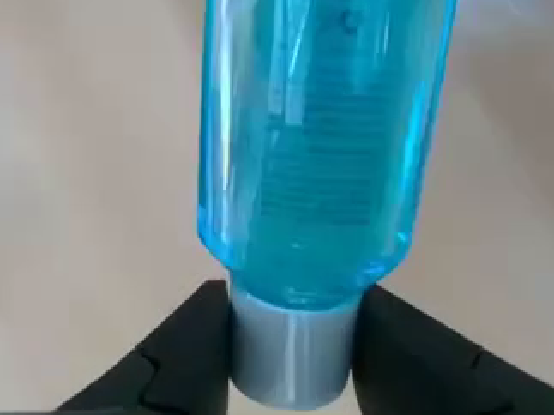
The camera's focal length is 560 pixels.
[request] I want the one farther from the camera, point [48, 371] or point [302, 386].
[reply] Point [48, 371]
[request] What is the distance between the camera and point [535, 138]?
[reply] 15.1cm
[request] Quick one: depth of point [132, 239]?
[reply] 21.9cm
